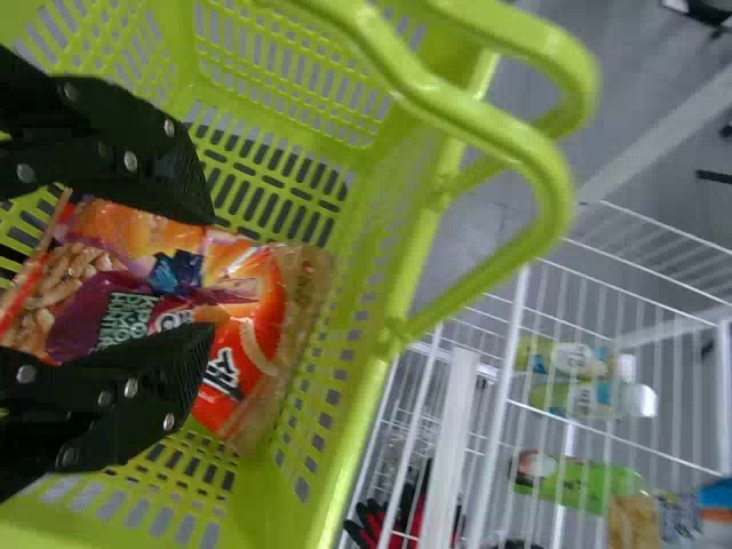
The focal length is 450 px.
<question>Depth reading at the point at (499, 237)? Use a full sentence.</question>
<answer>The camera is separated from the point at (499, 237) by 1.329 m.</answer>
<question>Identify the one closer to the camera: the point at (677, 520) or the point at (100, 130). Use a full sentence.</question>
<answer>Out of the point at (677, 520) and the point at (100, 130), closest to the camera is the point at (100, 130).</answer>
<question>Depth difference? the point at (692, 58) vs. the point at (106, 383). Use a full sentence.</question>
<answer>Seen from the camera, the point at (692, 58) lies further off than the point at (106, 383) by about 1.679 m.</answer>
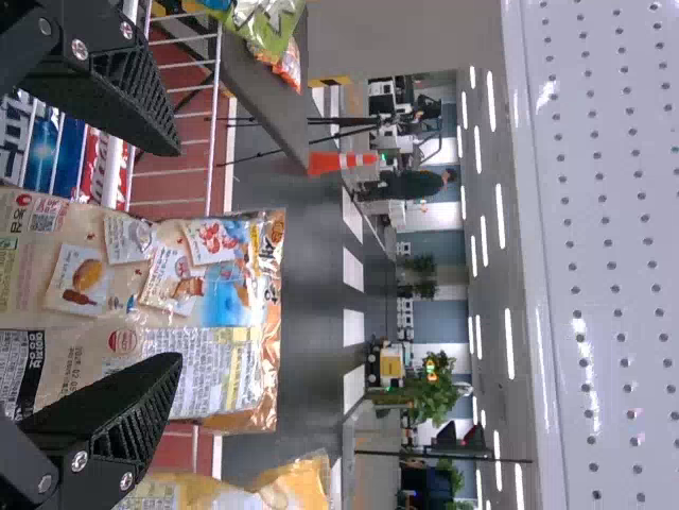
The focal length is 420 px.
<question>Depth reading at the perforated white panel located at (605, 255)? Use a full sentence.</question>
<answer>The camera is separated from the perforated white panel located at (605, 255) by 0.282 m.</answer>
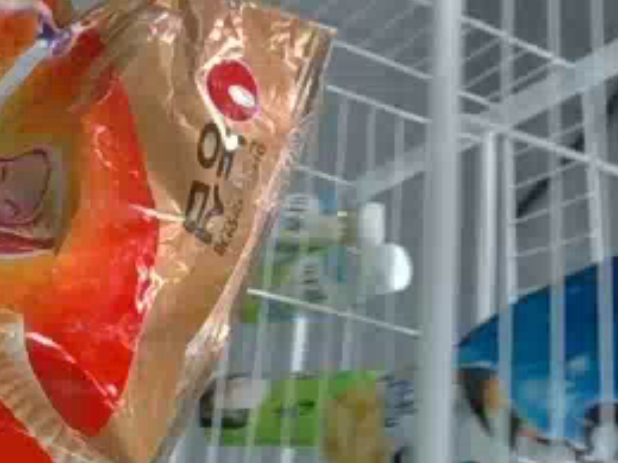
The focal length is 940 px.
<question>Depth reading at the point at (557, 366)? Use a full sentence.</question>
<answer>The camera is separated from the point at (557, 366) by 0.493 m.</answer>
